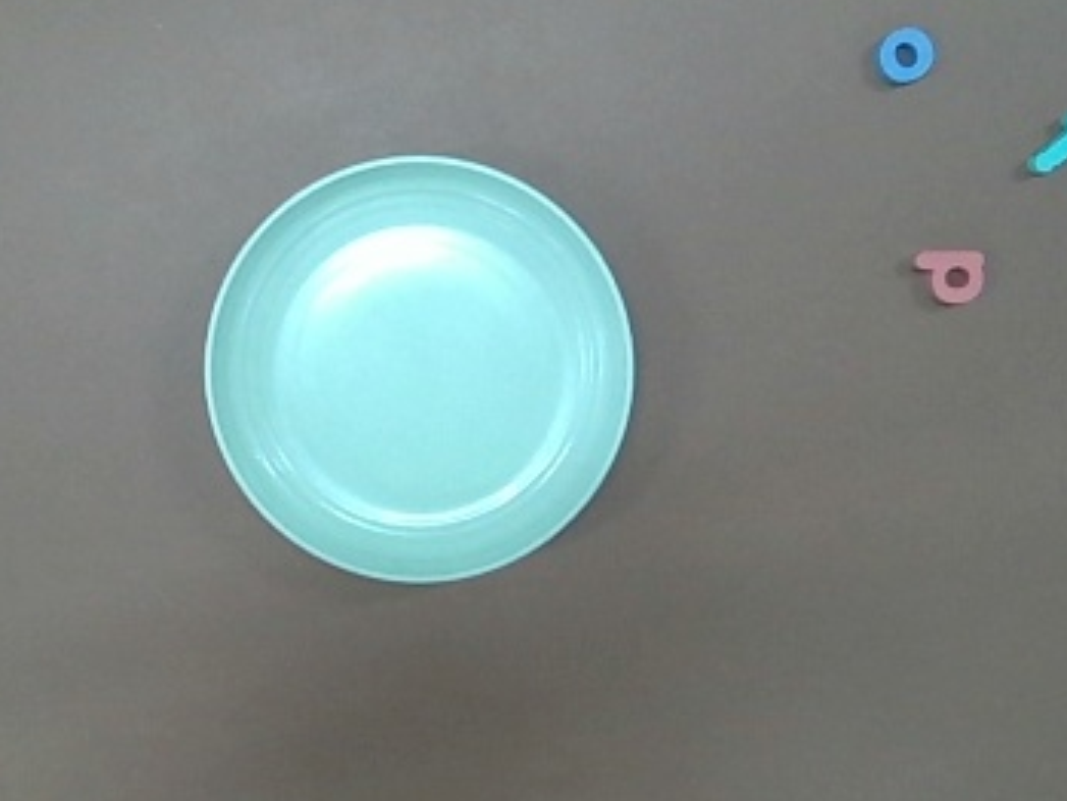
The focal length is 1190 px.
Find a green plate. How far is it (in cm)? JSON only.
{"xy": [420, 371], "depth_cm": 56.4}
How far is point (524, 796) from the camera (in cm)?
59.1
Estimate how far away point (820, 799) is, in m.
0.589
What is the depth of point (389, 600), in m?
0.583
